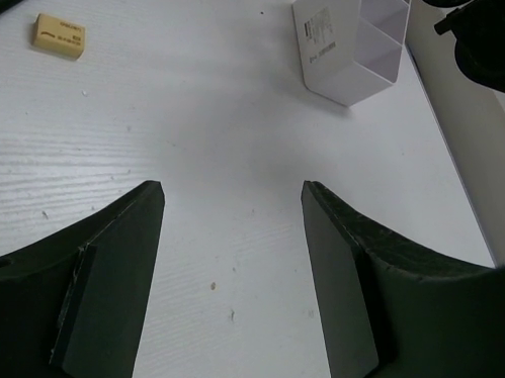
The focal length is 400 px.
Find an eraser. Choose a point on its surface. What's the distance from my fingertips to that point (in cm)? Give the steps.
Where the fingertips would meet: at (231, 188), depth ≈ 14.9 cm
Eraser: at (58, 35), depth ≈ 27.9 cm
Ahead = object depth − fingertip depth = 27.9 − 14.9 = 13.0 cm
Right of the fingertips ≈ -12.8 cm
Down from the fingertips ≈ -9.4 cm
Distance = √(ahead² + right² + down²) = √(13.0² + (-12.8)² + (-9.4)²) = 20.5 cm
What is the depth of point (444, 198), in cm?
63.1
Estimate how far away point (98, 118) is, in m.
0.291
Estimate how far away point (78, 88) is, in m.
0.289
